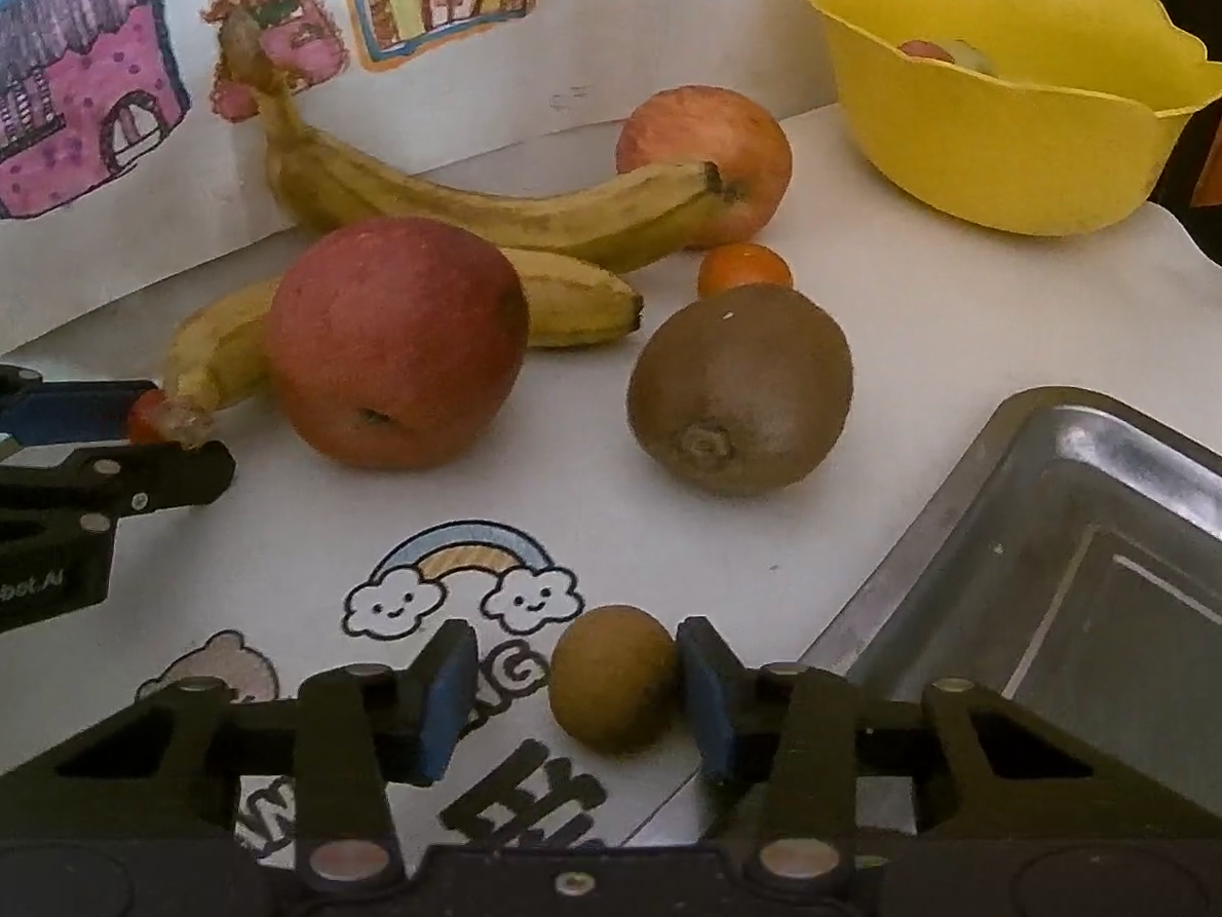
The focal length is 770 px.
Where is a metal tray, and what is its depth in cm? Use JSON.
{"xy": [1094, 569], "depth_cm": 17.5}
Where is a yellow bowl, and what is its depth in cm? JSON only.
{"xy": [1060, 147], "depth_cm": 23.6}
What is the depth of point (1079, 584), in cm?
17.2
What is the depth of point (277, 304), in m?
0.18
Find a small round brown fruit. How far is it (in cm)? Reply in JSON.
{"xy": [615, 666], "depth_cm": 13.7}
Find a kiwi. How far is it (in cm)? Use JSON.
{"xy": [740, 388], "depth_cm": 17.3}
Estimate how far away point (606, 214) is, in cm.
23.7
